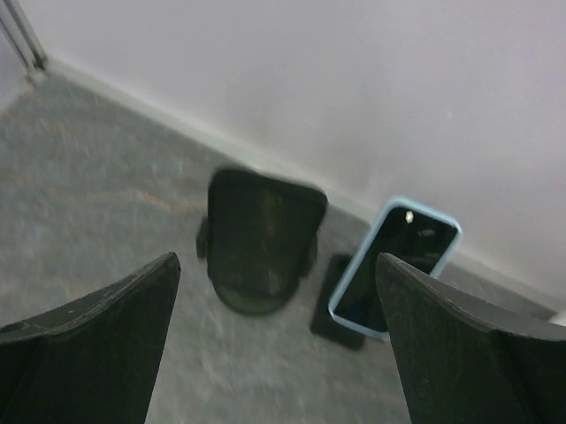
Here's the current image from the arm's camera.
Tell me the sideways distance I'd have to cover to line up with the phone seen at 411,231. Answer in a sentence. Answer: The left/right displacement of the phone seen at 411,231 relative to the tool tip is 0.123 m right.
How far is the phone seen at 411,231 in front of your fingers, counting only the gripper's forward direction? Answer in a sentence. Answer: Only counting the approach direction, the phone seen at 411,231 is forward of the fingertip plane by 0.111 m.
